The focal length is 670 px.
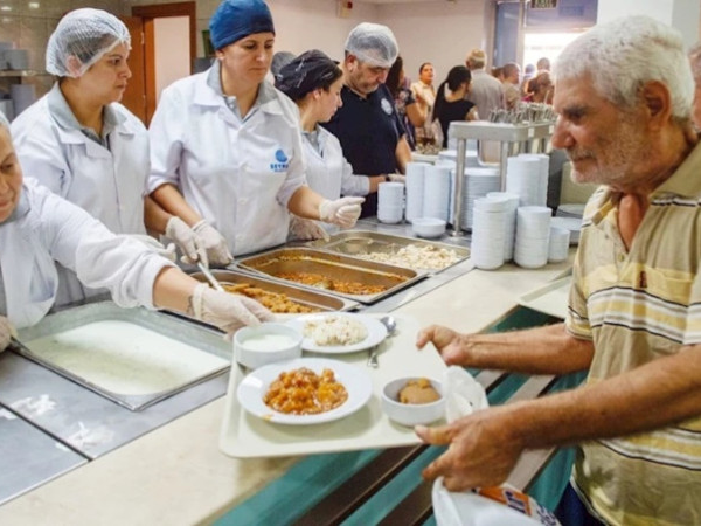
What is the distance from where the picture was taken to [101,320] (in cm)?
178

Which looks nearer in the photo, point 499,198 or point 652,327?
point 652,327

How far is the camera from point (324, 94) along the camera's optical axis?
2920 millimetres

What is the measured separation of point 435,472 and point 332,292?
999mm

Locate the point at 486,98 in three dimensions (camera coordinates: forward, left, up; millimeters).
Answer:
(6896, -1386, 1675)

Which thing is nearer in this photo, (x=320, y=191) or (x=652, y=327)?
(x=652, y=327)

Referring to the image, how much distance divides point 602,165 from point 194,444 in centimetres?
85

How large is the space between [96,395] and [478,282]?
1296 mm

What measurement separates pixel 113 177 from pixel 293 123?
2.38 ft

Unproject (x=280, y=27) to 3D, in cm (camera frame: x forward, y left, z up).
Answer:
(884, 92, 311)

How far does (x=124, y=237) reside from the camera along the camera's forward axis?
1.68 meters

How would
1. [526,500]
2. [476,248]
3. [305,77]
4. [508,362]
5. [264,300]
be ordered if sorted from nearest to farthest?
[526,500], [508,362], [264,300], [476,248], [305,77]

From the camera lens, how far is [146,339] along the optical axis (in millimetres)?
1687

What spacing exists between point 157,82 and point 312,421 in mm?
8689

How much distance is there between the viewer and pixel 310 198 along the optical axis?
101 inches

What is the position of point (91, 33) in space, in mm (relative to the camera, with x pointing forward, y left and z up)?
(2013, 784, 696)

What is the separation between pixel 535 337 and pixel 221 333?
2.43ft

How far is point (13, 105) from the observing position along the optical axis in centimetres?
614

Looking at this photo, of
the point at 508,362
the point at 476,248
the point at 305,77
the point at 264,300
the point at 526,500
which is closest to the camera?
the point at 526,500

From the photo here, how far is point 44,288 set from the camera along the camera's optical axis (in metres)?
1.65

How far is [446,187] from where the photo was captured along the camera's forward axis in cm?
286

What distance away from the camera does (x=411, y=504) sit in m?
1.58

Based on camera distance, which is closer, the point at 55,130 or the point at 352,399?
the point at 352,399
